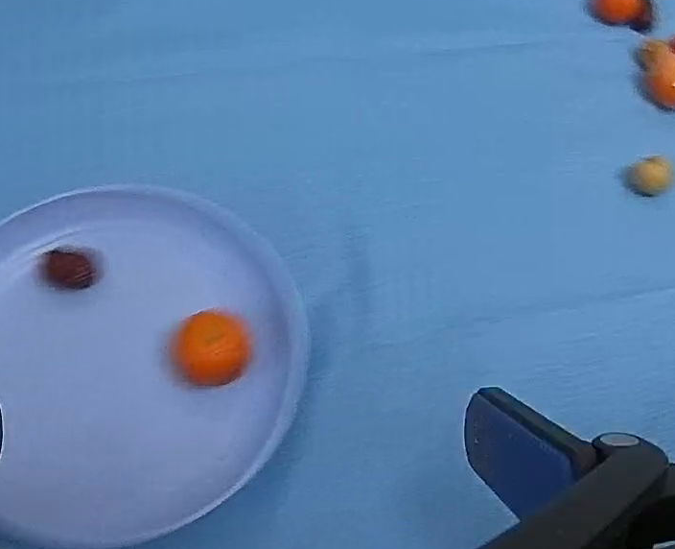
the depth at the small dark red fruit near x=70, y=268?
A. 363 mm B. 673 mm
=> A. 363 mm
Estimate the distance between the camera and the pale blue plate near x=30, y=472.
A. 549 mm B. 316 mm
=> B. 316 mm
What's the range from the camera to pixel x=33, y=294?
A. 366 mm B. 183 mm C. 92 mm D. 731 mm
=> A. 366 mm
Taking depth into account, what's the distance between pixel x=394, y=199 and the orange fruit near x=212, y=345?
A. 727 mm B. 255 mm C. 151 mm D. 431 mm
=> C. 151 mm
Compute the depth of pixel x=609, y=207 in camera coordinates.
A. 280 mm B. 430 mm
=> B. 430 mm
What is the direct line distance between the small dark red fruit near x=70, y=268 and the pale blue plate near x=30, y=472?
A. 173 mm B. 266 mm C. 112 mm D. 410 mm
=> C. 112 mm
